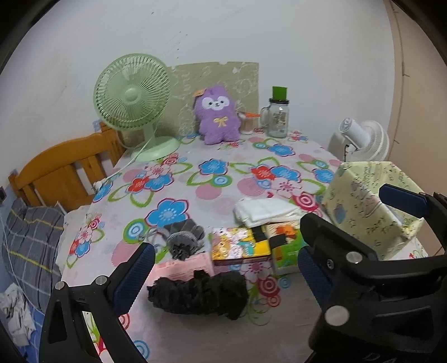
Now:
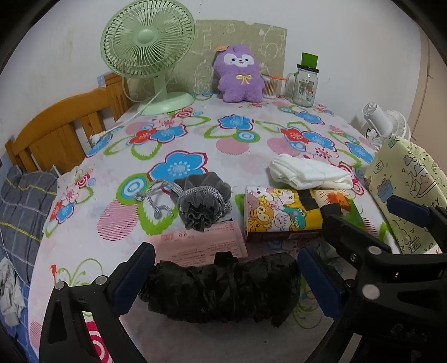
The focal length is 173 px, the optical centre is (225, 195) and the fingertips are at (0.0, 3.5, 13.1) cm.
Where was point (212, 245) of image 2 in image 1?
[190, 269]
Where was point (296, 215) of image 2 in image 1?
[247, 246]
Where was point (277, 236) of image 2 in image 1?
[235, 262]
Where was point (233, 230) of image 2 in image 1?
[205, 259]
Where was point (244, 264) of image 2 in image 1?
[210, 277]
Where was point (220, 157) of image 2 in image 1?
[198, 202]
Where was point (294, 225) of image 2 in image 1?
[245, 253]
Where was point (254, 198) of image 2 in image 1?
[217, 236]
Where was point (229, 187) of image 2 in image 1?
[201, 229]
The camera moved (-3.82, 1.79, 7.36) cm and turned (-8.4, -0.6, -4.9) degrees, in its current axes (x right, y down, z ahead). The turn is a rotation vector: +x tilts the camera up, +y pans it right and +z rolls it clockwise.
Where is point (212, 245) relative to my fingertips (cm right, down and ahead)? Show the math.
In image 1: (190, 269)
Lens distortion: too large to triangulate
Depth ≈ 14.1 cm
Right of the camera ≈ -1.1 cm
Down from the camera ≈ 4.3 cm
From the fingertips = (right, down, depth) − fingertips = (-1.1, 4.3, 14.1) − (0.0, 3.5, 13.1) = (-1.1, 0.8, 1.0) cm
Would closing now pinch that exact spot? maybe
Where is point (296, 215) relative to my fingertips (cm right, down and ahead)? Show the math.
In image 1: (247, 246)
Lens distortion: too large to triangulate
Depth ≈ 14.4 cm
Right of the camera ≈ 6.3 cm
Down from the camera ≈ 1.8 cm
From the fingertips = (right, down, depth) − fingertips = (6.3, 1.8, 14.4) − (0.0, 3.5, 13.1) = (6.3, -1.7, 1.3) cm
Would closing now pinch that exact spot? no
